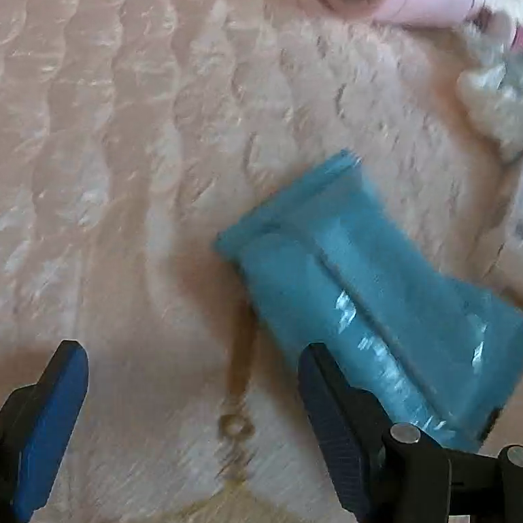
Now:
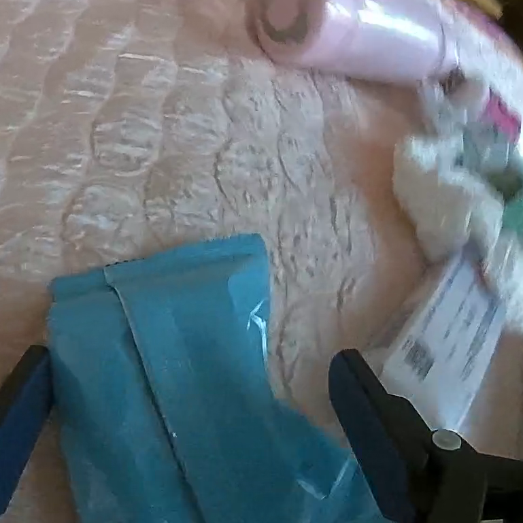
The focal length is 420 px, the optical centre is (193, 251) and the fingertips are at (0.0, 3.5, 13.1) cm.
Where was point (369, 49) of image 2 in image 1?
[423, 1]
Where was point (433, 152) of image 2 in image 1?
[485, 80]
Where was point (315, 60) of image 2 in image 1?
[382, 14]
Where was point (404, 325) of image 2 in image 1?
[506, 210]
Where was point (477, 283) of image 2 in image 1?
out of view
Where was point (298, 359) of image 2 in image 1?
[440, 253]
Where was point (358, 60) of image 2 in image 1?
[415, 11]
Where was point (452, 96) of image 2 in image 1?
[486, 31]
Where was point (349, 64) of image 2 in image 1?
[407, 15]
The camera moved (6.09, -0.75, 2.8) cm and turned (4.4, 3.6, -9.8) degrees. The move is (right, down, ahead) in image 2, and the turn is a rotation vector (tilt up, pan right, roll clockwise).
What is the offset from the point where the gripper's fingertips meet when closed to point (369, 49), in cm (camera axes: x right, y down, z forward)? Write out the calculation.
Match in image 1: (423, 1)
Lens distortion: too large to triangulate
Depth: about 19.6 cm
Right of the camera: about 9.6 cm
Down from the camera: about -11.0 cm
Offset = (right, down, depth) - fingertips = (9.6, -11.0, 19.6) - (0.0, 3.5, 13.1) = (9.6, -14.5, 6.5) cm
Between the fingers? no
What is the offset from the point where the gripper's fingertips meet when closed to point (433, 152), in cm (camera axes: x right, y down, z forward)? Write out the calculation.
Match in image 1: (485, 80)
Lens distortion: too large to triangulate
Depth: about 19.8 cm
Right of the camera: about 13.1 cm
Down from the camera: about -5.4 cm
Offset = (right, down, depth) - fingertips = (13.1, -5.4, 19.8) - (0.0, 3.5, 13.1) = (13.1, -8.9, 6.7) cm
Between the fingers? no
